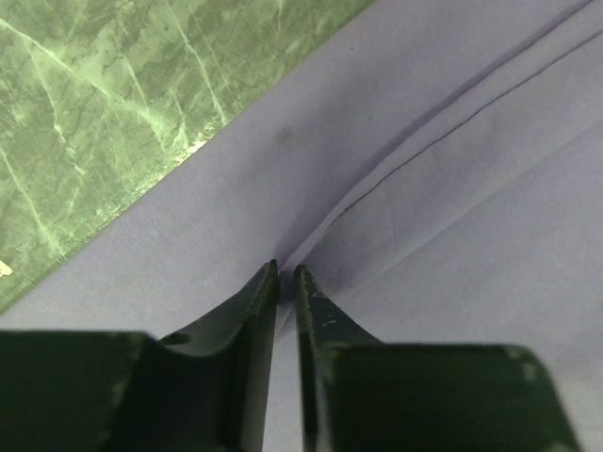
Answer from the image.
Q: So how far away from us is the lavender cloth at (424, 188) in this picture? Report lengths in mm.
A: 147 millimeters from the camera.
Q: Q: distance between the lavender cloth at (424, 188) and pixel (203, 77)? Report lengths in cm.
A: Approximately 9.5 centimeters.
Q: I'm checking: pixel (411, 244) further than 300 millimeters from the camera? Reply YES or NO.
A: NO
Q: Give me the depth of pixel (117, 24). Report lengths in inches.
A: I'd estimate 5.1 inches.
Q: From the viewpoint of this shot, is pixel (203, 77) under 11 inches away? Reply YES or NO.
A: YES
